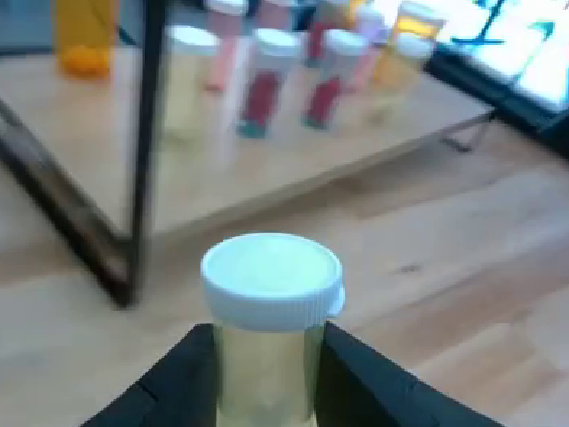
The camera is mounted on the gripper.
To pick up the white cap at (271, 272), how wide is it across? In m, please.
0.024 m
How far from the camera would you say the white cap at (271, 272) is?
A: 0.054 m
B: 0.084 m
B: 0.084 m
